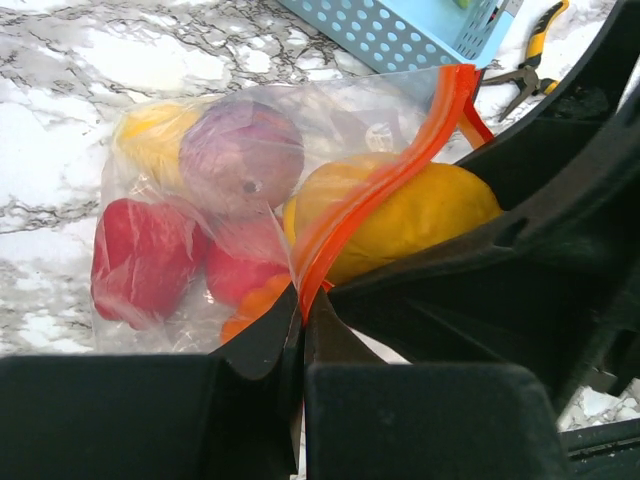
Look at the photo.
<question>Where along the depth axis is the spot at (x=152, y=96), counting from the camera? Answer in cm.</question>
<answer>31.9 centimeters</answer>
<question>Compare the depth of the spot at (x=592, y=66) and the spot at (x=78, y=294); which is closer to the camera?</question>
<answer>the spot at (x=592, y=66)</answer>
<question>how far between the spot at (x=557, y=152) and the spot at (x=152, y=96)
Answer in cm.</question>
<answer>29.9 centimeters</answer>
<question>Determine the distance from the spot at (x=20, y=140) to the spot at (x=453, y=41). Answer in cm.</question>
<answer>39.2 centimeters</answer>
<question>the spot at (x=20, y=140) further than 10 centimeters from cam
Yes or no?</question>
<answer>yes</answer>
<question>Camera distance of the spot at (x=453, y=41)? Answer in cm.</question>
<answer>38.8 centimeters</answer>
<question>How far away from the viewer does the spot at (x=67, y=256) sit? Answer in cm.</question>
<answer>29.4 centimeters</answer>
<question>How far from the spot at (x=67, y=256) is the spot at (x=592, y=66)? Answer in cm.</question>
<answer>33.5 centimeters</answer>
